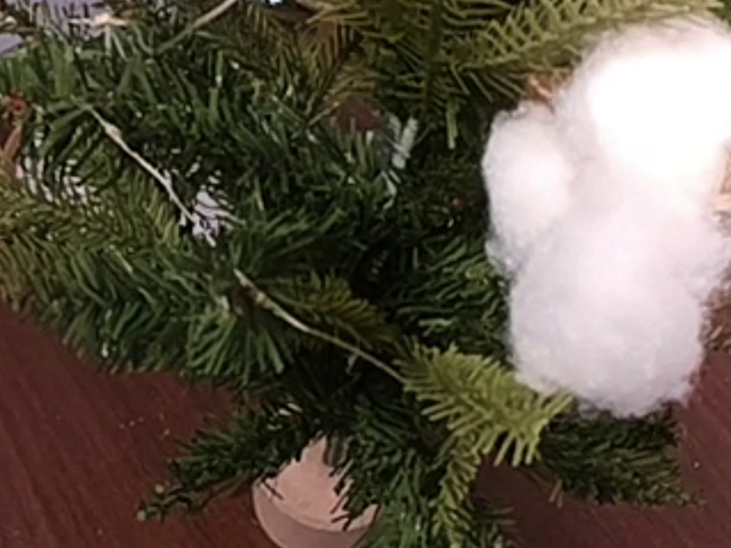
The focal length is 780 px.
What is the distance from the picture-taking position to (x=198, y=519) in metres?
0.395

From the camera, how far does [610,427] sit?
0.648 feet

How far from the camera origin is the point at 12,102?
16.4 centimetres

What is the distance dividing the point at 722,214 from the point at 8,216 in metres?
0.170

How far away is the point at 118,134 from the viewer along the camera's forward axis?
174 millimetres

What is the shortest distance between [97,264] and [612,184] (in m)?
0.130

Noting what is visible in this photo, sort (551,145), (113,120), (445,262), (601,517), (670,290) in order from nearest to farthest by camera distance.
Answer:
(670,290) → (551,145) → (113,120) → (445,262) → (601,517)

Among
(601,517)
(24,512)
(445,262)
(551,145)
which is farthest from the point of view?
(601,517)

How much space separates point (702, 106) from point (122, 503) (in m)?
0.370

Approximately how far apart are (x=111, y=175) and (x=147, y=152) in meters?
0.011

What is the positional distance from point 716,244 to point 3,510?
1.285 ft

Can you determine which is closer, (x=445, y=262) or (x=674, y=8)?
(x=674, y=8)

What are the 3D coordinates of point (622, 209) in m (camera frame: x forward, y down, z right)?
(0.106, -0.010, 0.036)

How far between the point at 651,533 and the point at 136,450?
0.306 metres

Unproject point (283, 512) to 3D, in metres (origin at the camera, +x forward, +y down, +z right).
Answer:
(0.377, 0.120, -0.041)

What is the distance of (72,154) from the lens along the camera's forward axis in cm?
17.6

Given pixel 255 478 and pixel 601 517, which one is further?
pixel 601 517

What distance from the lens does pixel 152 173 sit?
184 mm

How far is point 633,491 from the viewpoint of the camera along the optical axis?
206mm

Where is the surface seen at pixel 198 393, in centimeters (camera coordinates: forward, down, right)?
(44.6, 6.9, -9.8)

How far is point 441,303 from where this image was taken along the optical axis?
21.3 cm

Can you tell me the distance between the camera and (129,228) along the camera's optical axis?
18.8 cm

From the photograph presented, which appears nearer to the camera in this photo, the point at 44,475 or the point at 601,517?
the point at 44,475
